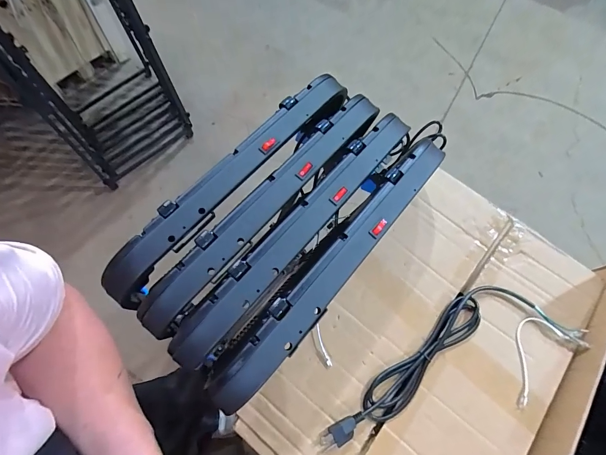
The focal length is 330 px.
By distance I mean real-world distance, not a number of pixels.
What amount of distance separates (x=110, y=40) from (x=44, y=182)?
88.8cm

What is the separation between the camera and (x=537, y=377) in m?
0.484

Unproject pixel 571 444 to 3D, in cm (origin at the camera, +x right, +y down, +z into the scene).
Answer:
(34.4, 27.8, 42.1)

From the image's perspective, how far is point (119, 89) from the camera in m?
1.791

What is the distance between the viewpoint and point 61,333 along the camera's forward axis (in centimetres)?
35.5

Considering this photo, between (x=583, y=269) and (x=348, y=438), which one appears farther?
(x=583, y=269)

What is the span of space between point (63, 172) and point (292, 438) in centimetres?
174.4

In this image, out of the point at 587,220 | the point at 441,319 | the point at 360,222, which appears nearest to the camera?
the point at 360,222

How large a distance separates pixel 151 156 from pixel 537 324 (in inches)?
65.52

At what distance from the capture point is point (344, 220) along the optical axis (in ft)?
1.378

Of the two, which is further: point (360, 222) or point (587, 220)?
point (587, 220)

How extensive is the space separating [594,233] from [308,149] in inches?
68.51

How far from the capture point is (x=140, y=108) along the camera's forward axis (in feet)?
5.602

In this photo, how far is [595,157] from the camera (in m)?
1.701

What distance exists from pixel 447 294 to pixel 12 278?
54.6 centimetres

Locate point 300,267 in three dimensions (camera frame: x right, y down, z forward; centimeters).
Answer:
(-0.3, 4.9, 40.0)

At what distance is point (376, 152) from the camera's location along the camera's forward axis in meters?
0.457

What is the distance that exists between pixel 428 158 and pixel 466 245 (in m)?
0.197

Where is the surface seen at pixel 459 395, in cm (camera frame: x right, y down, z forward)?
(22.8, 24.4, 47.8)

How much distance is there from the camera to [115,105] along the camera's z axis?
1.771m

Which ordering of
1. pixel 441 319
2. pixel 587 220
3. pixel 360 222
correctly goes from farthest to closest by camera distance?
pixel 587 220 → pixel 441 319 → pixel 360 222

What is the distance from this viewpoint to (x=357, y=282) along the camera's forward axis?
53.8 centimetres

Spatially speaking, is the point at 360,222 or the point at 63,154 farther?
the point at 63,154
